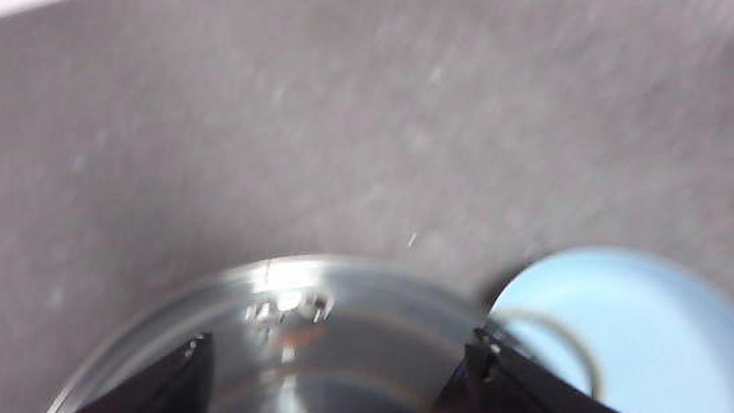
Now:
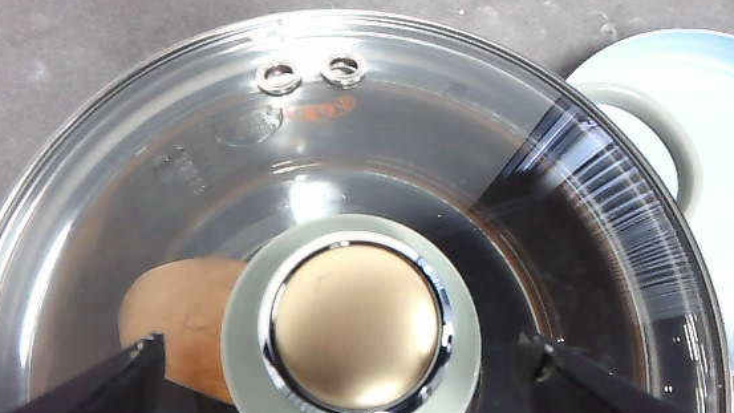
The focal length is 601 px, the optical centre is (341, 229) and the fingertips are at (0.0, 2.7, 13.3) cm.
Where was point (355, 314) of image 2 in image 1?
out of view
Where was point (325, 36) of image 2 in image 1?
[302, 280]
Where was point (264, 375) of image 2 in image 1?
out of view
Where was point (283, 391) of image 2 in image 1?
out of view
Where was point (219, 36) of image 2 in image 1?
[220, 280]
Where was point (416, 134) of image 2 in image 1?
[375, 353]
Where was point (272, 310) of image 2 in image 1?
out of view
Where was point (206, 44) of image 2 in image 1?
[210, 287]
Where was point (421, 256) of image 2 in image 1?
out of view
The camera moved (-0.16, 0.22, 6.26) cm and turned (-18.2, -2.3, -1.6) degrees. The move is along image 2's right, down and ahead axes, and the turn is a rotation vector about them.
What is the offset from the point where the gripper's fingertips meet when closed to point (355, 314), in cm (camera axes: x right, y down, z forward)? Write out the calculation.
Same point in image 1: out of view, so can't triangulate
Estimated depth ≈ 13.8 cm
Right of the camera = (x − centre x) × depth / focal length = (355 − 341) × 13.8 / 601 = 0.3 cm
Down from the camera = (y − centre y) × depth / focal length = (314 − 229) × 13.8 / 601 = 2.0 cm
From the fingertips = (right, down, depth) − fingertips = (0.3, 2.0, 13.8) − (0.0, 2.7, 13.3) = (0.3, -0.7, 0.5) cm
Between the fingers? maybe
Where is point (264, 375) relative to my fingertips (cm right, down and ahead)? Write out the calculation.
Same point in image 1: out of view, so can't triangulate
Estimated depth ≈ 14.0 cm
Right of the camera = (x − centre x) × depth / focal length = (264 − 341) × 14.0 / 601 = -1.8 cm
Down from the camera = (y − centre y) × depth / focal length = (375 − 229) × 14.0 / 601 = 3.4 cm
From the fingertips = (right, down, depth) − fingertips = (-1.8, 3.4, 14.0) − (0.0, 2.7, 13.3) = (-1.8, 0.7, 0.7) cm
Between the fingers? yes
